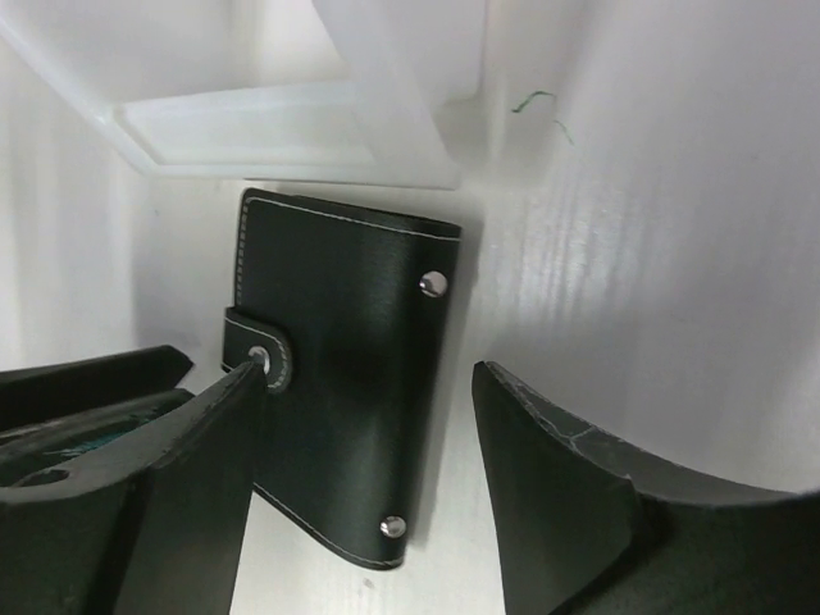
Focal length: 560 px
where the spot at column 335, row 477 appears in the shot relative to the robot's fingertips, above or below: below
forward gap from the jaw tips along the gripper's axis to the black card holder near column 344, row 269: 0.03 m
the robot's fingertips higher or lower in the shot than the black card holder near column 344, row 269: lower
